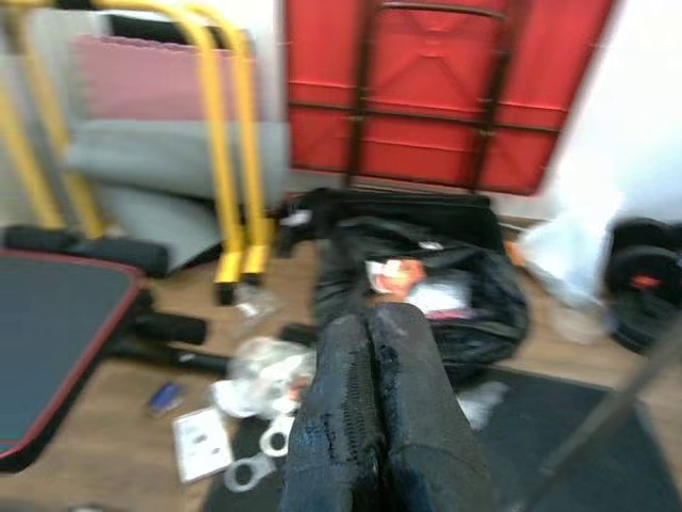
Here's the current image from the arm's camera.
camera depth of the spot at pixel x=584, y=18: 113cm.
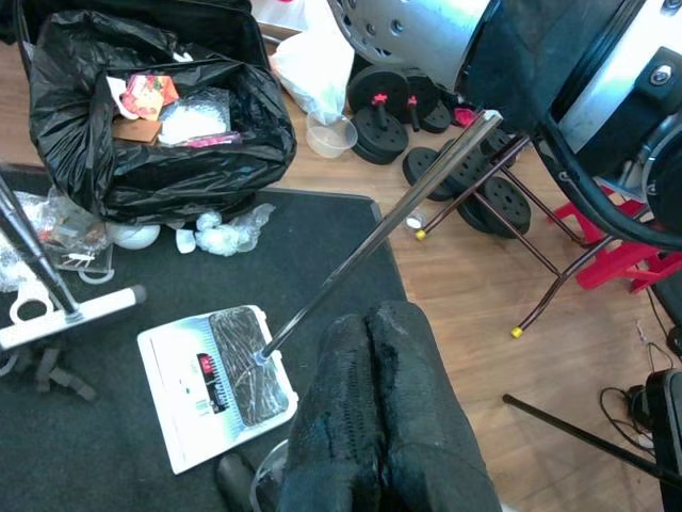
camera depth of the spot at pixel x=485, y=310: 129cm.
